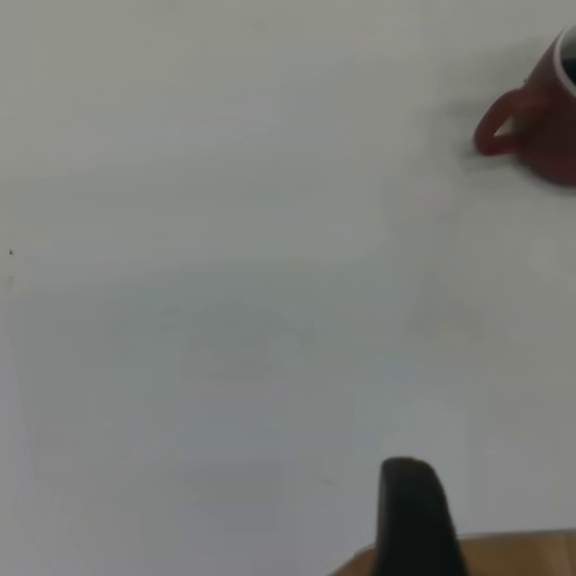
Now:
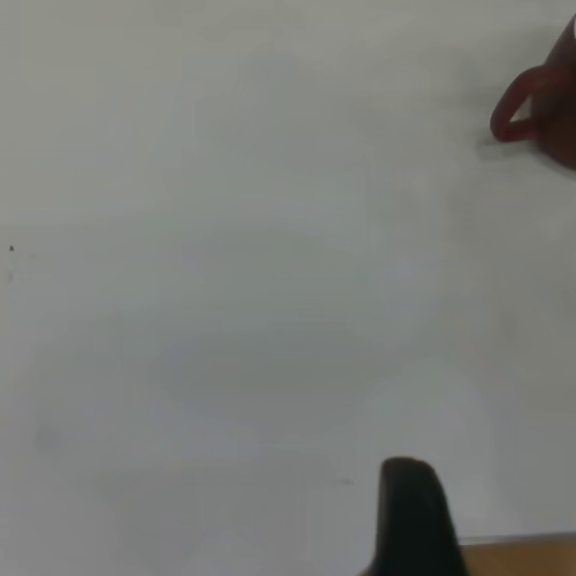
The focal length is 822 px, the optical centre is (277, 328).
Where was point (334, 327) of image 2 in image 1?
[324, 335]
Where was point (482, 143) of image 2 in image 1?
[466, 154]
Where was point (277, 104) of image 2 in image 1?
[271, 115]
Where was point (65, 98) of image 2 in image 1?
[66, 107]
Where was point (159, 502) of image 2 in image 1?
[159, 500]
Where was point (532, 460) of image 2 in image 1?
[506, 463]
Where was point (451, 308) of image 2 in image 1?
[434, 318]
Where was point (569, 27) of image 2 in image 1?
[550, 51]
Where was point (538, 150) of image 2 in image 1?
[520, 163]
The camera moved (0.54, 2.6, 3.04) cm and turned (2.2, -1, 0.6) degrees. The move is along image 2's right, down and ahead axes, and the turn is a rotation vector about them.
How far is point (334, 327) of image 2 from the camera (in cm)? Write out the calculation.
In image 1: (324, 335)
Lens distortion: small
Without the rotation = (324, 335) rotated by (-2.2, 1, -0.6) degrees = (339, 366)
Parallax in y = 366 - 327 = 39 px
Pixels from centre = 366 - 328 = 38 px
Depth = (focal length × move down - pixels from centre × move ahead) / parallax = (822 × 2.6 - 38 × 3.04) / 39 = (2137.2 - 115.52) / 39 = 2021.68 / 39 = 51.8 cm
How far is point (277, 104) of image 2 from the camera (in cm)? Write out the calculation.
In image 1: (271, 115)
Lens distortion: small
Without the rotation = (271, 115) rotated by (-2.2, 1, -0.6) degrees = (283, 148)
Parallax in y = 148 - 104 = 44 px
Pixels from centre = 148 - 328 = -180 px
Depth = (focal length × move down - pixels from centre × move ahead) / parallax = (822 × 2.6 - (-180) × 3.04) / 44 = (2137.2 - (-547.2)) / 44 = 2684.4 / 44 = 61.0 cm
